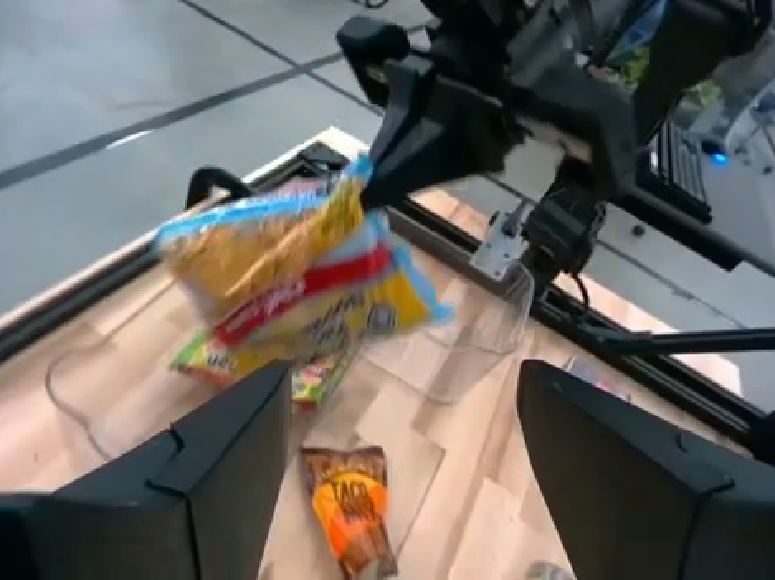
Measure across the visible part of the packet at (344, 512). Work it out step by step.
Physical span ~ 5.7 cm
Edge pixels: (318, 515), (386, 508)
Span in pixels = sqrt((386 - 318)**2 + (515 - 508)**2) = 68 px
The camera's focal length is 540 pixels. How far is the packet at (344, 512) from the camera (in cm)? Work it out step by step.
Distance from the camera = focal length * physical span / span in pixels = 540 * 5.7 / 68 = 45.3 cm
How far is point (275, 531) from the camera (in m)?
0.423
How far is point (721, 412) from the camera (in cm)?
70.4
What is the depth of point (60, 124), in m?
2.063
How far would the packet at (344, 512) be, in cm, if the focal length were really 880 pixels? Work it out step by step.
Distance from the camera = focal length * physical span / span in pixels = 880 * 5.7 / 68 = 73.8 cm
